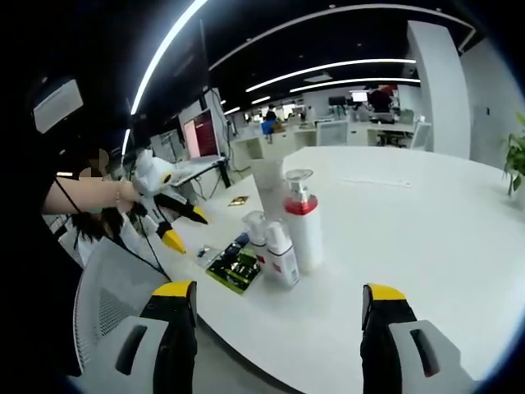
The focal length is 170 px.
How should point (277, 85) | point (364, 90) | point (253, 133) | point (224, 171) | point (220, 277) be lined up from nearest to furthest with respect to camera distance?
1. point (220, 277)
2. point (224, 171)
3. point (253, 133)
4. point (364, 90)
5. point (277, 85)

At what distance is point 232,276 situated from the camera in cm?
29.6

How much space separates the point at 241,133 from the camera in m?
3.585

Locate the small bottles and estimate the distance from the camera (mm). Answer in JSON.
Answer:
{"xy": [281, 250], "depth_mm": 215}

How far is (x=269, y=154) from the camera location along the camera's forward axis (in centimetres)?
306.4

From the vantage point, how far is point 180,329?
0.056 metres

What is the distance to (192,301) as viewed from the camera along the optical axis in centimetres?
8.4

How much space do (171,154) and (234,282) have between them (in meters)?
4.948

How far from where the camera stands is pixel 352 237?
32.0 cm

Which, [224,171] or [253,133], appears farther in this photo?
[253,133]

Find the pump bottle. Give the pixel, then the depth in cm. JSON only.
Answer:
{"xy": [302, 221], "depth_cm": 22.0}

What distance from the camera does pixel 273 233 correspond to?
21.1 cm

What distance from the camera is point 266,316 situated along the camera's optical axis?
215 millimetres

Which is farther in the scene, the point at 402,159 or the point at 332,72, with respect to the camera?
the point at 332,72

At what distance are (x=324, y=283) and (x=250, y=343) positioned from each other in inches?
5.70

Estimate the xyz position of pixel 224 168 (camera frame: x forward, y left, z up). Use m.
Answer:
(0.926, 0.267, 0.201)

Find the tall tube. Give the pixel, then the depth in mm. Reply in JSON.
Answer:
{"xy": [266, 184], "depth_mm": 246}

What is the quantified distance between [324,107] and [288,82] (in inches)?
55.75

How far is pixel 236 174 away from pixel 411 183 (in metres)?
3.593

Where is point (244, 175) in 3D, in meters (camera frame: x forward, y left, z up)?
(3.590, 0.577, 0.603)
